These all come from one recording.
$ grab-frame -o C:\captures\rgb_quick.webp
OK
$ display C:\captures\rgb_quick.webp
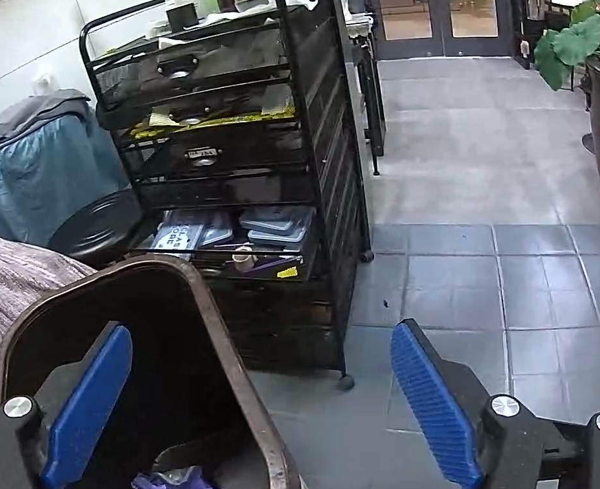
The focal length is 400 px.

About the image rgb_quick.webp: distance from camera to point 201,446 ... 48 centimetres.
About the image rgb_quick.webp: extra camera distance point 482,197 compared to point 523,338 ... 62 centimetres.
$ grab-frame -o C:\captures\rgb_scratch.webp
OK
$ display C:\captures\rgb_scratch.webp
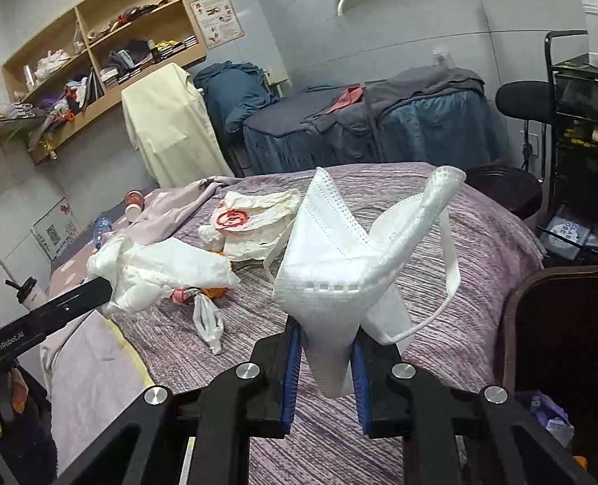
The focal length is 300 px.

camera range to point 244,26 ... 240 centimetres.
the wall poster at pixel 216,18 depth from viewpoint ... 227 centimetres.
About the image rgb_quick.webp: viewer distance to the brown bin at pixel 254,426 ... 21 centimetres.
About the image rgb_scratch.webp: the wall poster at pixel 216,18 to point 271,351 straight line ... 321 centimetres.
